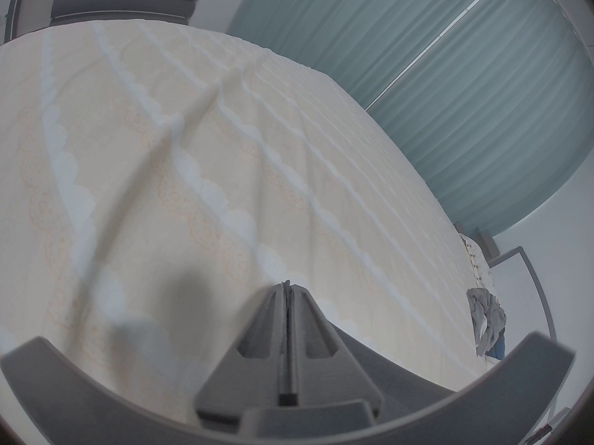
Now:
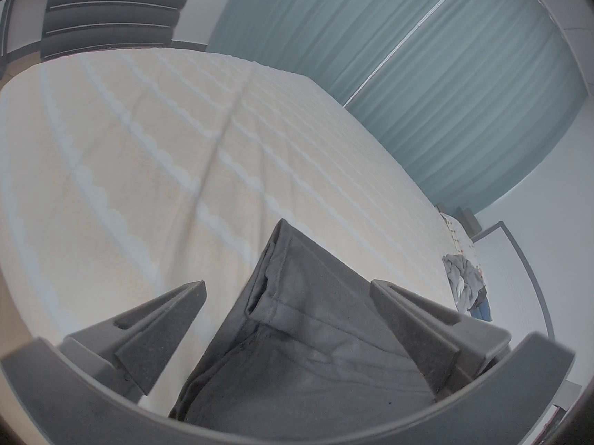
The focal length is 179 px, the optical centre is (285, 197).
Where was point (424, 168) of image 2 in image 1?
[445, 184]
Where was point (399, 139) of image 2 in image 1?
[422, 150]
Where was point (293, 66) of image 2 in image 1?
[311, 64]
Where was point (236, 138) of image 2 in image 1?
[216, 132]
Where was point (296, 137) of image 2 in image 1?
[315, 138]
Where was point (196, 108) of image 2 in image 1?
[163, 85]
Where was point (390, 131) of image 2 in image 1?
[413, 140]
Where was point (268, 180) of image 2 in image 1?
[263, 214]
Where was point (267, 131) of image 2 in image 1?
[273, 125]
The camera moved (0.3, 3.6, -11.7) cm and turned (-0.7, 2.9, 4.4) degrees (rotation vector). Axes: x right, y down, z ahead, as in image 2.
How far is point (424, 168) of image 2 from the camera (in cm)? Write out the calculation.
In image 1: (445, 184)
Lens distortion: too large to triangulate
Depth by eye ≈ 134.8 cm
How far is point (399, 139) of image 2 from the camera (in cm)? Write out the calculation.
In image 1: (422, 150)
Lens distortion: too large to triangulate
Depth by eye ≈ 132.7 cm
